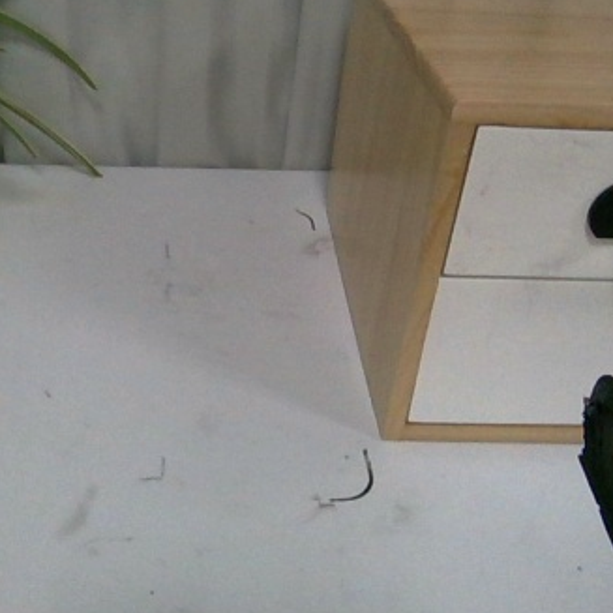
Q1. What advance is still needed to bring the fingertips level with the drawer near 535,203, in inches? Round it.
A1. ~9 in.

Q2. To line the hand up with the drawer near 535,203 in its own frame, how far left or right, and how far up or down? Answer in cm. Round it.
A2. 14 cm to the right, 10 cm down.

